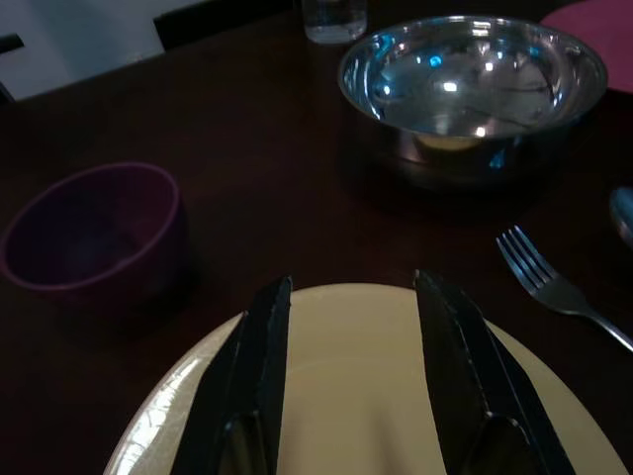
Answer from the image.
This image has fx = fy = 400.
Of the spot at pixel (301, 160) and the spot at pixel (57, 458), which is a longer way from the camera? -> spot at pixel (301, 160)
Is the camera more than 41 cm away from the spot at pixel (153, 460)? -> nope
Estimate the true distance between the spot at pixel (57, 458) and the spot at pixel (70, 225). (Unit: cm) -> 12.3
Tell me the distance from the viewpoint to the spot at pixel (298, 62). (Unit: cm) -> 45.4
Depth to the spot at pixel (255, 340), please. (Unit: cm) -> 7.9
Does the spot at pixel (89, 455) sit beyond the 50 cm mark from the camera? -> nope
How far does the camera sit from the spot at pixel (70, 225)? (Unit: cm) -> 23.6
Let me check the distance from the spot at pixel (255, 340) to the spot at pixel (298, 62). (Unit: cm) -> 43.4
